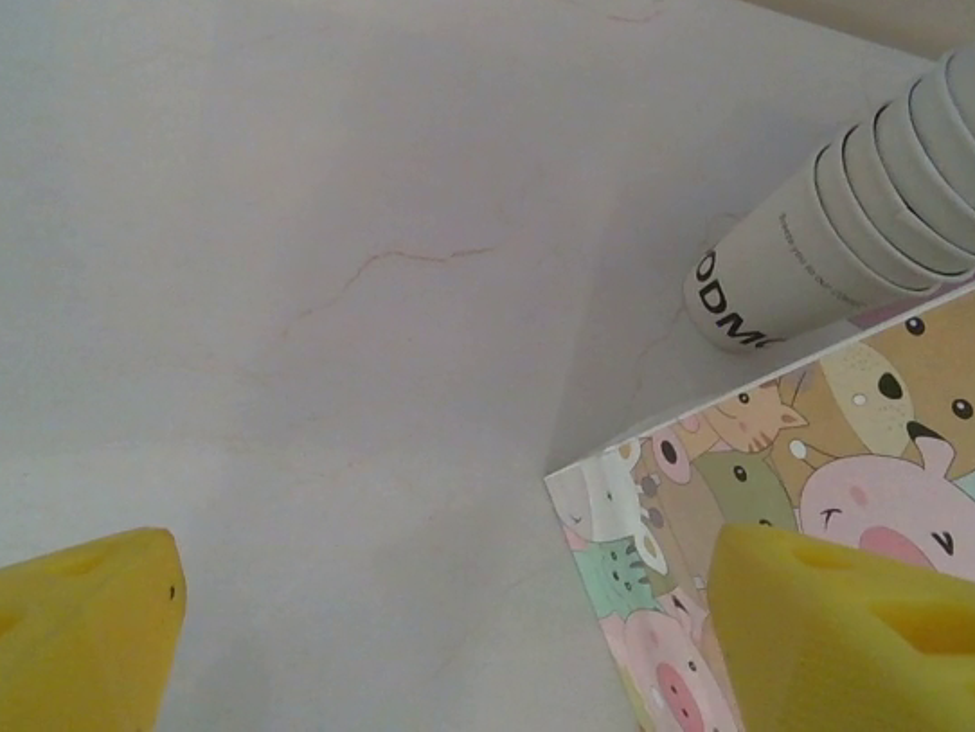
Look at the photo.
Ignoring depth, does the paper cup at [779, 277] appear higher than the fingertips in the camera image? Yes.
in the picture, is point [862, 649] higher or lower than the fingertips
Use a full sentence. Point [862, 649] is lower in the picture.
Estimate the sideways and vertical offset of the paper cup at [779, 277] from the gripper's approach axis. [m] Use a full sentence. Aligning the claw with the paper cup at [779, 277] in the gripper's frame takes 0.171 meters right and 0.072 meters down.
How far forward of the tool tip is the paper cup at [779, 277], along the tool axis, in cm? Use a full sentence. Counting only the direction the gripper points, the paper cup at [779, 277] is ahead of the jaw tips by 25.7 centimeters.
